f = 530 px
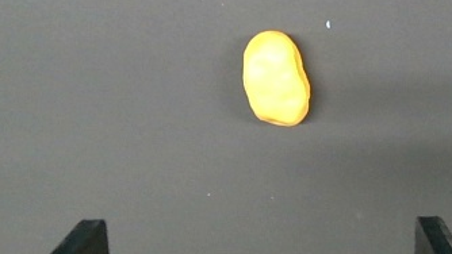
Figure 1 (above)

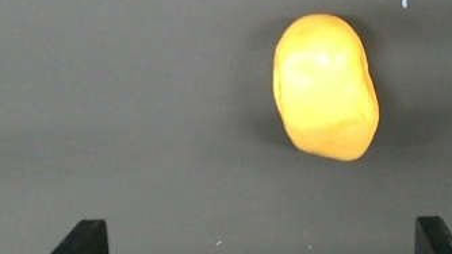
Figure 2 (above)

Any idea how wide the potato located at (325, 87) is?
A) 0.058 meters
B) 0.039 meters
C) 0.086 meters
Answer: A
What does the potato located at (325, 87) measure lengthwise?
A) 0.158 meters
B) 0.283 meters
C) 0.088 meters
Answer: C
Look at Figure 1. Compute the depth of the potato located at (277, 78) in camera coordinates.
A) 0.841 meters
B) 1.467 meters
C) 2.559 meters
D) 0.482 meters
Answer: D
